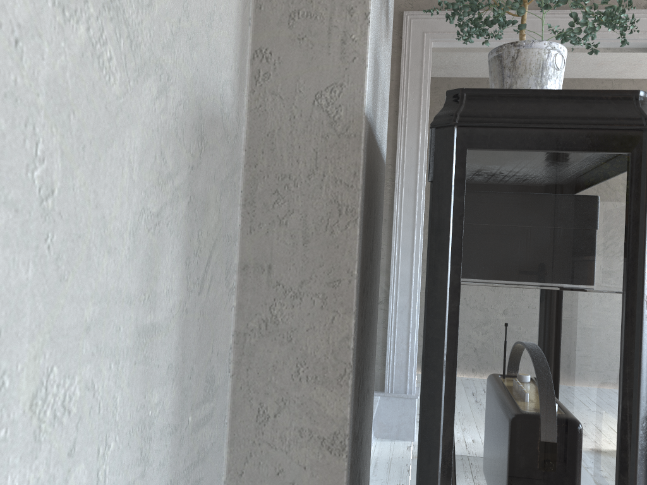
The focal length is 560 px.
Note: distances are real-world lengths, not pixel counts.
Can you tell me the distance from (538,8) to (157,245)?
390cm

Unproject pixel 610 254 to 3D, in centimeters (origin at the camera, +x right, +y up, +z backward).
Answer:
(36, -2, -77)

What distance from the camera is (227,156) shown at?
0.85 metres

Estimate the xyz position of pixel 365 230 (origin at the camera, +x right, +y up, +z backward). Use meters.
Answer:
(0.03, 0.02, -0.96)

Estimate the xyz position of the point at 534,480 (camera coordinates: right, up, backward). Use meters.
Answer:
(0.26, -0.33, -0.77)

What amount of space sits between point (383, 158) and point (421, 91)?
281 cm

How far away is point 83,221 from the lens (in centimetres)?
50

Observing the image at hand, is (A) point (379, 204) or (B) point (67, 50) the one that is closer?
(B) point (67, 50)

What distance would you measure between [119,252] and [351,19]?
0.55 meters

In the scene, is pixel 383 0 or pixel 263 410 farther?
pixel 383 0

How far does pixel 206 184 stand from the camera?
0.77m

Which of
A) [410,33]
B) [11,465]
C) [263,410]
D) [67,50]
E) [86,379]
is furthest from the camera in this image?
[410,33]

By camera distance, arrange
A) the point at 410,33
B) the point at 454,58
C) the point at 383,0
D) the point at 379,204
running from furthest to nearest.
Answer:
the point at 454,58 > the point at 410,33 > the point at 379,204 > the point at 383,0

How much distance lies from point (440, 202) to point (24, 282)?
542mm

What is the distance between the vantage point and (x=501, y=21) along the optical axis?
121 cm

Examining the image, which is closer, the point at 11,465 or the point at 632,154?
the point at 11,465

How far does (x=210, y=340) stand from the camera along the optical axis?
811mm

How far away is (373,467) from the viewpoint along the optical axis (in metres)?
3.28

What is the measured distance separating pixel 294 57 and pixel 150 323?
50cm

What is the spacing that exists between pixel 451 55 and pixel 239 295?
522cm

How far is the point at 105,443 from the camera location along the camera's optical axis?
0.55 m

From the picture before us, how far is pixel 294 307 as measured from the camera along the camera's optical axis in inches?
35.0

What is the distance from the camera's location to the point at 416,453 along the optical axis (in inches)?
140
